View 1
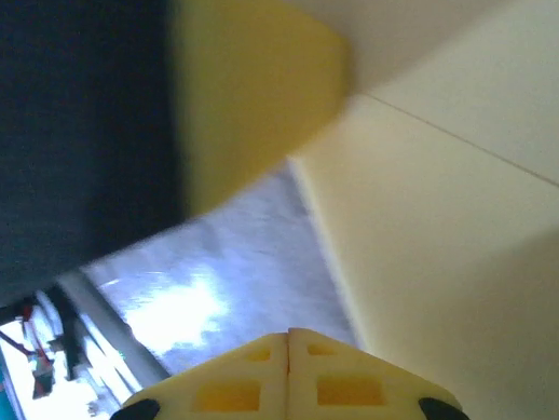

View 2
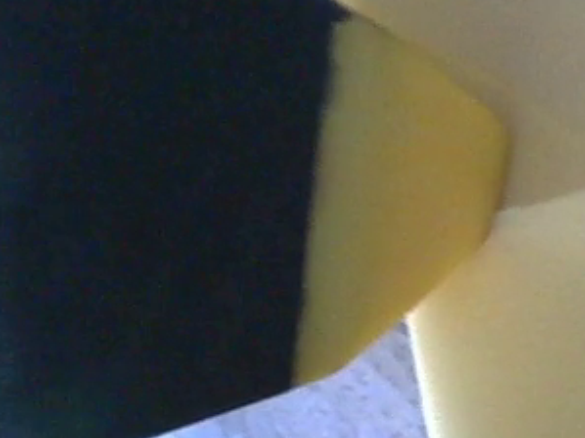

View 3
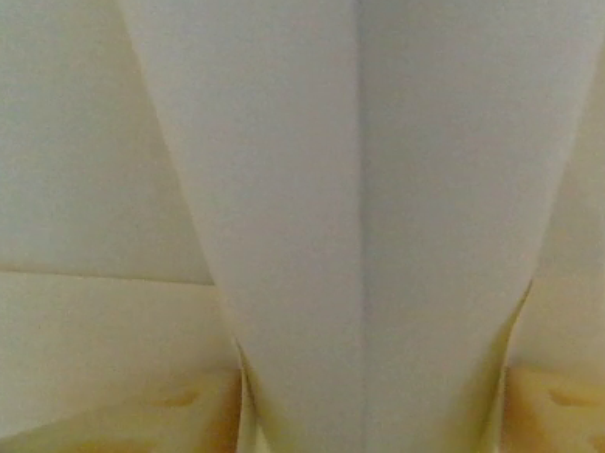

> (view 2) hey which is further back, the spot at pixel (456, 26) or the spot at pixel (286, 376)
spot at pixel (456, 26)
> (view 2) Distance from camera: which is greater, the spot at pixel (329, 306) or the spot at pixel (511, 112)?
spot at pixel (511, 112)
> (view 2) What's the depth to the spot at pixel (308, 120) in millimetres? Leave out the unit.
68
